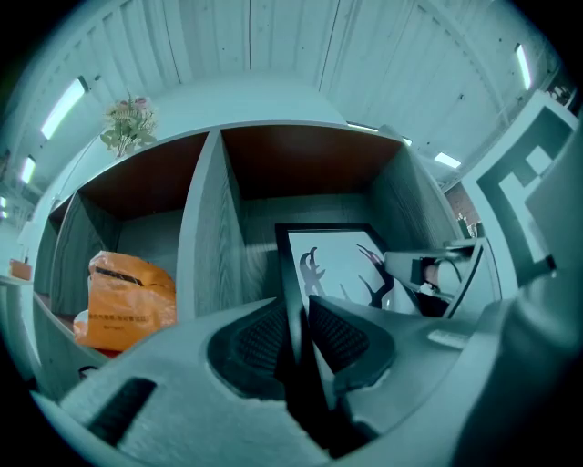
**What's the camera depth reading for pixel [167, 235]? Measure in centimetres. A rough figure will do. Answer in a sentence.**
It's roughly 19 cm from the lens.

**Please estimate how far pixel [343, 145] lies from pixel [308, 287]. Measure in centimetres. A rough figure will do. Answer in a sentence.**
It's about 18 cm.

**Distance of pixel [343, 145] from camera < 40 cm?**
yes

